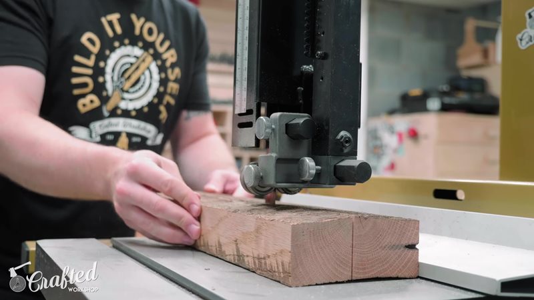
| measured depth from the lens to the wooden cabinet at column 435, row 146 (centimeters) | 368 |
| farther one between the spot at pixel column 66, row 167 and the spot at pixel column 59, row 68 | spot at pixel column 59, row 68 |
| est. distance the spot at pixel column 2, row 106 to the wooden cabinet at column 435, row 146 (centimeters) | 249 |
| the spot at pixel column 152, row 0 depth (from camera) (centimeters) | 190 |
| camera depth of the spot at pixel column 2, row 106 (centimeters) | 153 |
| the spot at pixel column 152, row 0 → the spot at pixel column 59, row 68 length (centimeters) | 29 |
